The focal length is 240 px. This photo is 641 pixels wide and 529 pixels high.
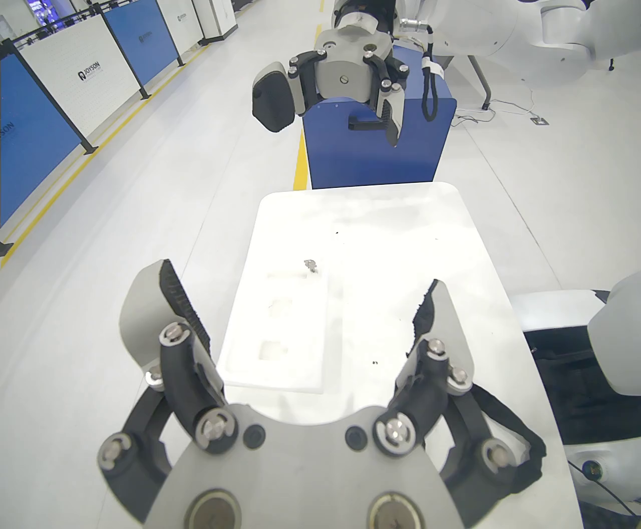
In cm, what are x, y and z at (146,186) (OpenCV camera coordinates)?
(-138.9, -72.0, 202.3)

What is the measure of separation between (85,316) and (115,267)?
1.127 ft

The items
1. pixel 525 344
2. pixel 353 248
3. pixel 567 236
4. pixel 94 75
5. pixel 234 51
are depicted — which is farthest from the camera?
pixel 234 51

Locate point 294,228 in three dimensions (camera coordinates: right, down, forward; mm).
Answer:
(-36, -117, 688)

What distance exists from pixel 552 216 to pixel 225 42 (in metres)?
6.12

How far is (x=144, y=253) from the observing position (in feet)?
5.12

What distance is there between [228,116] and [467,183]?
247.1 cm

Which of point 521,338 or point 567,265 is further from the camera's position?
point 567,265

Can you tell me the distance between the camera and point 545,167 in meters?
1.57

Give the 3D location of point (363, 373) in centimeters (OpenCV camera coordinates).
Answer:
(10.5, 19.4, 44.3)

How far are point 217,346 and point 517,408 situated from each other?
43.38 inches

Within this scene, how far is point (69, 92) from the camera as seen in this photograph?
232.6 centimetres

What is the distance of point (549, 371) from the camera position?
2.204 feet

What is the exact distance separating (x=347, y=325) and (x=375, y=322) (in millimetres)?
58

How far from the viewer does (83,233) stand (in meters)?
1.77

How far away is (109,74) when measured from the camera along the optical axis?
2.77 metres

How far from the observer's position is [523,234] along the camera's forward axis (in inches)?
51.19

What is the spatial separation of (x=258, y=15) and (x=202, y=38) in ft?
5.84

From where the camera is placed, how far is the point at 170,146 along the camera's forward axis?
2.39m

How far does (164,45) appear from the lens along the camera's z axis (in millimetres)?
3640

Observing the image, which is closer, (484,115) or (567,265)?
(567,265)

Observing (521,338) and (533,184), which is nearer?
(521,338)

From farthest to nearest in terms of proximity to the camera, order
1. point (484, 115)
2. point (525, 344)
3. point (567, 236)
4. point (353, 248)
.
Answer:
point (484, 115)
point (567, 236)
point (353, 248)
point (525, 344)
